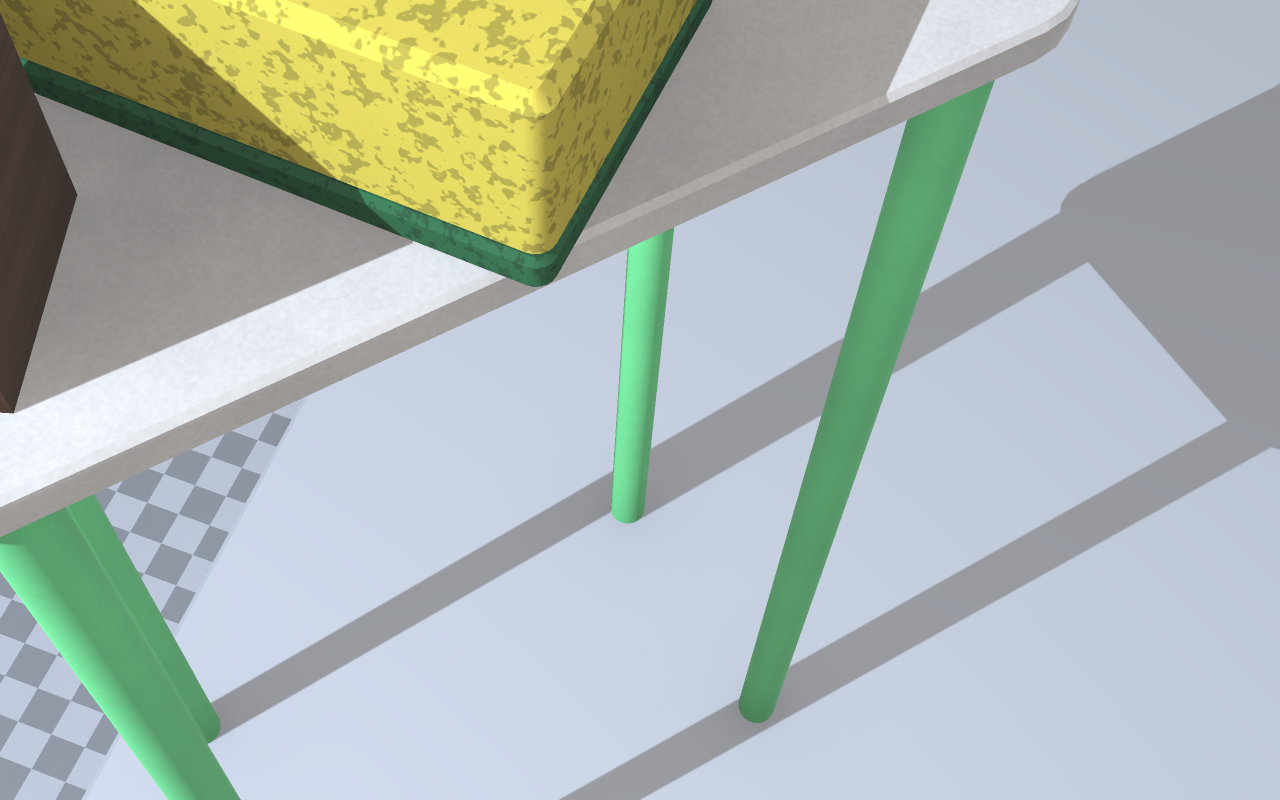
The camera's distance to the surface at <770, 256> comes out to 57.5 centimeters.
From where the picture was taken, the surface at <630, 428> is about 46.4 centimeters away.
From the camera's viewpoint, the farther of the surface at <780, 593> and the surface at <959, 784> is the surface at <959, 784>.
